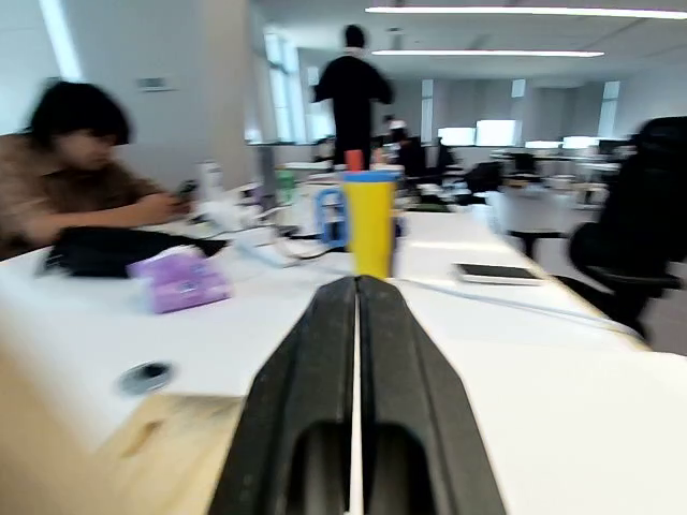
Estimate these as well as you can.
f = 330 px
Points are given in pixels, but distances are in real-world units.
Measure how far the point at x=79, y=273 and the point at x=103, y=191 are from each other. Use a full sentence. Going straight from the point at x=79, y=273 to the point at x=103, y=191 covers 0.703 m.
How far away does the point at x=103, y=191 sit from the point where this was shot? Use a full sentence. The distance between the camera and the point at x=103, y=191 comes out to 1.162 m.
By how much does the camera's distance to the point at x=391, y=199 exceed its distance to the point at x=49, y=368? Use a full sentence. The point at x=391, y=199 is farther from the camera than the point at x=49, y=368 by 0.167 m.
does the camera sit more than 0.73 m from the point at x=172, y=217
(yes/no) Yes.
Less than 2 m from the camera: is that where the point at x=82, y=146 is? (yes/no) Yes.
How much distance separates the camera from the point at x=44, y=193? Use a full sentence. The point at x=44, y=193 appears at a camera distance of 0.942 m.
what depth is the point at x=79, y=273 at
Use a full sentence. The distance from the camera to the point at x=79, y=273 is 0.629 m.
